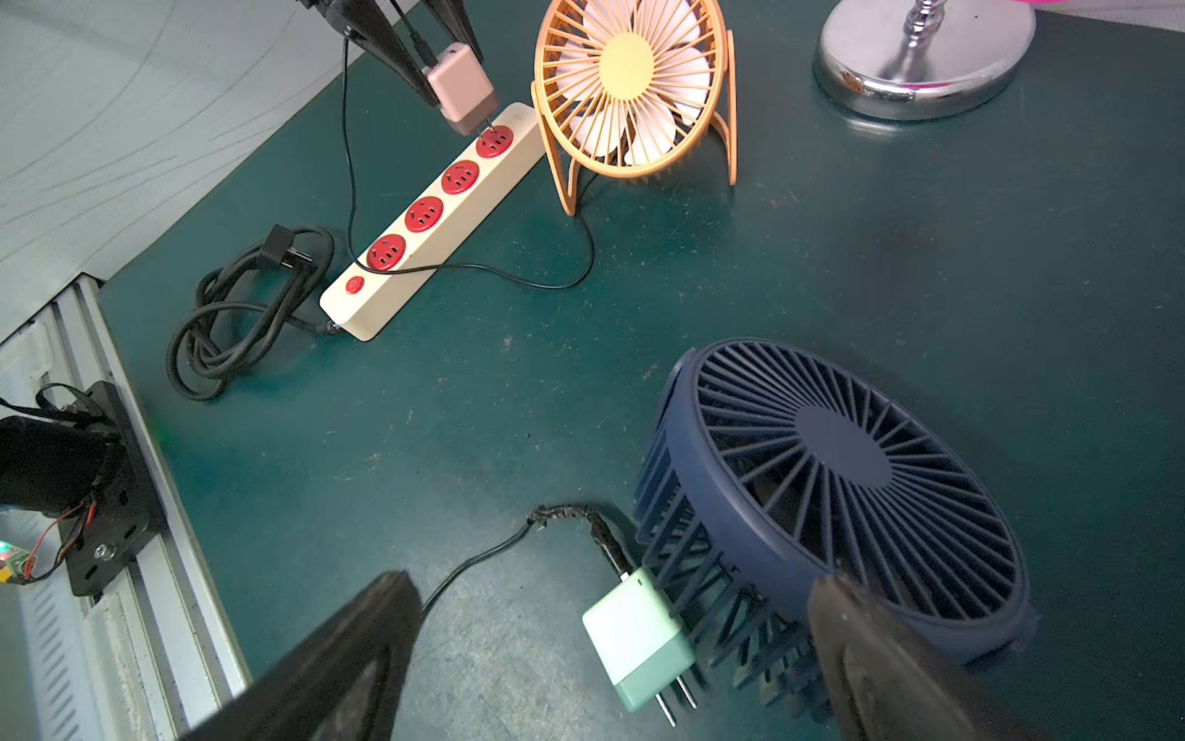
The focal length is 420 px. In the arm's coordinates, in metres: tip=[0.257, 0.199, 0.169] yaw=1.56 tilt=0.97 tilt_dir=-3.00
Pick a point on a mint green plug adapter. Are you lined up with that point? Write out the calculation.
Mint green plug adapter: at (639, 641)
Going straight down, the gripper lands at: (661, 601)
Offset right in the image ≈ -0.012 m
Offset up in the image ≈ -0.016 m
Image right, in the arm's axes = (cos(yaw), sin(yaw)) = (cos(1.56), sin(1.56)) = (0.011, 1.000)
Image up, in the arm's axes = (-sin(yaw), cos(yaw)) = (-1.000, 0.011)
Move = offset right × image right + offset up × image up = -0.012 × (0.011, 1.000) + (-0.016) × (-1.000, 0.011) = (0.016, -0.012) m
New position = tip + move = (0.257, 0.199) + (0.016, -0.012) = (0.273, 0.187) m
Length of the move = √(0.016² + (-0.012)²) = 0.02000 m
Lined up (within 0.02 m)? 0.02000 ≥ 0.02, so no
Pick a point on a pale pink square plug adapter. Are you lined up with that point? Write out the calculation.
Pale pink square plug adapter: at (460, 89)
Going straight down, the gripper lands at: (661, 601)
Offset right in the image ≈ -0.123 m
Offset up in the image ≈ 0.309 m
Image right, in the arm's axes = (cos(yaw), sin(yaw)) = (cos(1.56), sin(1.56)) = (0.011, 1.000)
Image up, in the arm's axes = (-sin(yaw), cos(yaw)) = (-1.000, 0.011)
Move = offset right × image right + offset up × image up = -0.123 × (0.011, 1.000) + 0.309 × (-1.000, 0.011) = (-0.310, -0.120) m
New position = tip + move = (0.257, 0.199) + (-0.310, -0.120) = (-0.053, 0.079) m
Length of the move = √((-0.310)² + (-0.120)²) = 0.332 m
Lined up (within 0.02 m)? 0.332 ≥ 0.02, so no
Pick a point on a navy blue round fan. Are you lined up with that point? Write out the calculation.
Navy blue round fan: at (840, 462)
Going straight down, the gripper lands at: (661, 601)
Offset right in the image ≈ 0.078 m
Offset up in the image ≈ 0.046 m
Image right, in the arm's axes = (cos(yaw), sin(yaw)) = (cos(1.56), sin(1.56)) = (0.011, 1.000)
Image up, in the arm's axes = (-sin(yaw), cos(yaw)) = (-1.000, 0.011)
Move = offset right × image right + offset up × image up = 0.078 × (0.011, 1.000) + 0.046 × (-1.000, 0.011) = (-0.045, 0.079) m
New position = tip + move = (0.257, 0.199) + (-0.045, 0.079) = (0.212, 0.278) m
Length of the move = √((-0.045)² + 0.079²) = 0.091 m
Lined up (within 0.02 m)? 0.091 ≥ 0.02, so no
